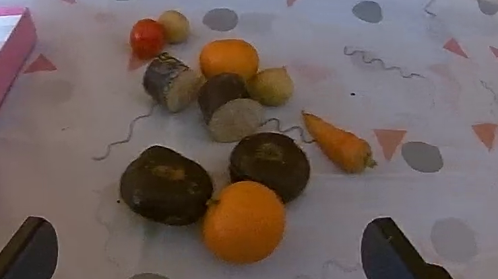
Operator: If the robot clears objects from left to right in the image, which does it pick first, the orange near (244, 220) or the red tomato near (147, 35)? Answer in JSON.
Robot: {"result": "the red tomato"}
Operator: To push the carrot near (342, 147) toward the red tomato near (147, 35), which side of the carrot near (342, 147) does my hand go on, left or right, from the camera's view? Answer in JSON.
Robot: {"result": "right"}
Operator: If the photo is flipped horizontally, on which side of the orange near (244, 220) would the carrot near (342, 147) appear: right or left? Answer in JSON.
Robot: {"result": "left"}
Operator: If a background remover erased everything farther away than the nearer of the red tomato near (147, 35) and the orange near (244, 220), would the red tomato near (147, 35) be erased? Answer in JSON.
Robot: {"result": "yes"}
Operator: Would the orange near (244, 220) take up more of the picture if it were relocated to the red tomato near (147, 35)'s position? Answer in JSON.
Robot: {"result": "no"}
